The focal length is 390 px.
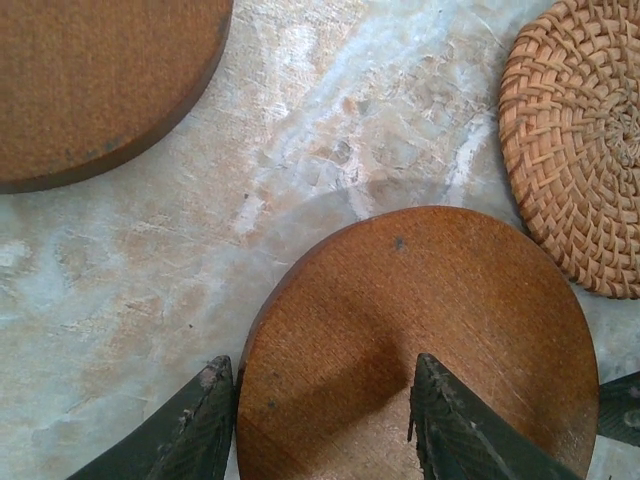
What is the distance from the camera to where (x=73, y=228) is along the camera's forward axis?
0.089m

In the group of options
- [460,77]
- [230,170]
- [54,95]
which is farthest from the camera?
[460,77]

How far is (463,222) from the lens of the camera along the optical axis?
107 mm

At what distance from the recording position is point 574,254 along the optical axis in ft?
0.408

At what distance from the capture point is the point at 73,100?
0.080 meters

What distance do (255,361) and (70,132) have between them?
0.205 feet

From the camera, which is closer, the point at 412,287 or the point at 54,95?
the point at 54,95

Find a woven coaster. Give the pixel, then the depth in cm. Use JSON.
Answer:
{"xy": [580, 141], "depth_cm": 12.8}

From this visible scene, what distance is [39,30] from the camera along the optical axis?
7.8 cm

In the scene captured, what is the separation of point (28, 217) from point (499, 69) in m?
0.139

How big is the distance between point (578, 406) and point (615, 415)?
1.4cm

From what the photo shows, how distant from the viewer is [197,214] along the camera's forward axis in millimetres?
97

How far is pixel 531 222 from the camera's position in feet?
0.393

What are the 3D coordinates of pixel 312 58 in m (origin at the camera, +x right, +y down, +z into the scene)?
(-0.002, -0.050, 0.107)

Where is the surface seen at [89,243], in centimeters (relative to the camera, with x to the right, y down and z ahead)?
(-5.3, 0.0, 9.0)

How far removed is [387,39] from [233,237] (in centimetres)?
7.3

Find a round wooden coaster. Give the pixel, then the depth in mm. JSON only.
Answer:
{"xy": [430, 291], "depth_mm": 103}

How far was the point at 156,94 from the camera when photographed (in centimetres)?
8.5

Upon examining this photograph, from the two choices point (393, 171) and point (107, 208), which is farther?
point (393, 171)
